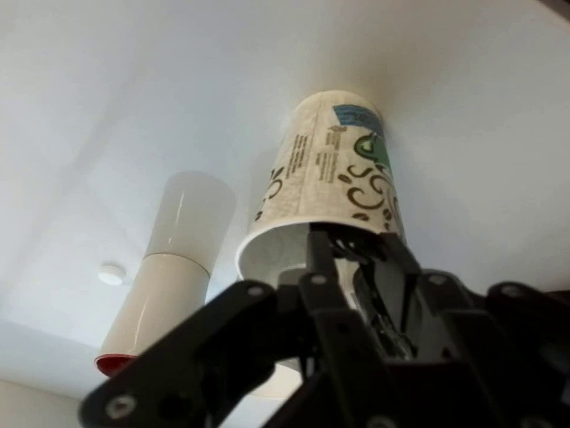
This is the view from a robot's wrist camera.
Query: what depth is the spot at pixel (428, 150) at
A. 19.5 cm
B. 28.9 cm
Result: B
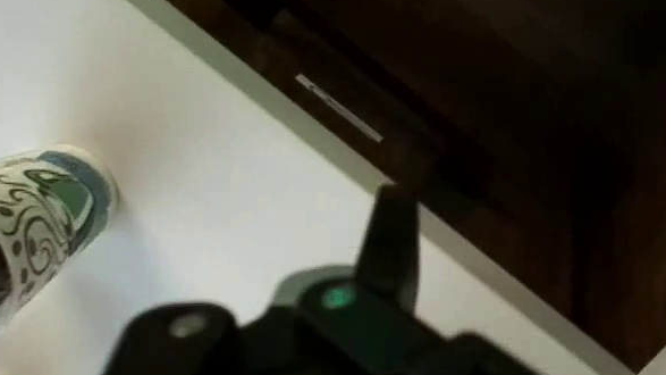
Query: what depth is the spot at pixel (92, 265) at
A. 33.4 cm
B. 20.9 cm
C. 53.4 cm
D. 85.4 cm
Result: C
